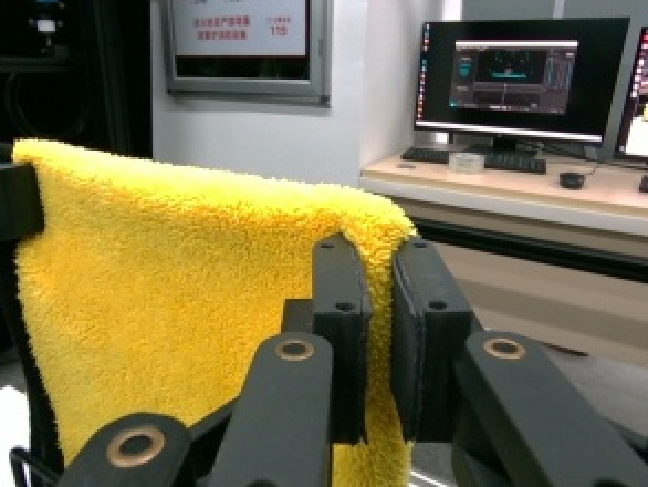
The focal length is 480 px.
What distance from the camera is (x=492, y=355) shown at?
0.219 feet

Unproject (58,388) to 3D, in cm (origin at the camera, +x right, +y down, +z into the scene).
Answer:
(-10.0, 5.4, 18.0)

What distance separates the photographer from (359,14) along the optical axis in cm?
127.9

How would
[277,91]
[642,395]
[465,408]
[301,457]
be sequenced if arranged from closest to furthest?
1. [301,457]
2. [465,408]
3. [277,91]
4. [642,395]

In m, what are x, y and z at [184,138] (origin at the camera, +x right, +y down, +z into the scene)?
(-0.497, -0.376, 1.715)

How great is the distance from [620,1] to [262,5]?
1.108 meters

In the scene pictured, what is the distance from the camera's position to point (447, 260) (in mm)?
1398

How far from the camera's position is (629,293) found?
3.854ft

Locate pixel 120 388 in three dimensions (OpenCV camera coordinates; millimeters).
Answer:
(-72, 51, 170)

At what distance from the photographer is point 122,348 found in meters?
0.165

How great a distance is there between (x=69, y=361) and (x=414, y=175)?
125.5cm

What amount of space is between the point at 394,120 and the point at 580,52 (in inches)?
22.57

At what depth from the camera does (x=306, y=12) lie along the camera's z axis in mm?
1338

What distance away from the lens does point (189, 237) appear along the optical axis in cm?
12.9

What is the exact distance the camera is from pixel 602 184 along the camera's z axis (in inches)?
50.40

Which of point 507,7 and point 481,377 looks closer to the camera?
point 481,377

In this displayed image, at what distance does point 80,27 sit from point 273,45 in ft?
1.802

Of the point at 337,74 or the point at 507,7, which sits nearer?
the point at 337,74

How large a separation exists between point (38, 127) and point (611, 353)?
1.724 m

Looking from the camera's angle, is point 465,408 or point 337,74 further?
point 337,74

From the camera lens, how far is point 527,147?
1682mm

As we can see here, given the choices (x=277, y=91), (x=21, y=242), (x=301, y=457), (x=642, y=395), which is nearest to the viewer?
(x=301, y=457)

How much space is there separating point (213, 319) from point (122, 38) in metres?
1.507
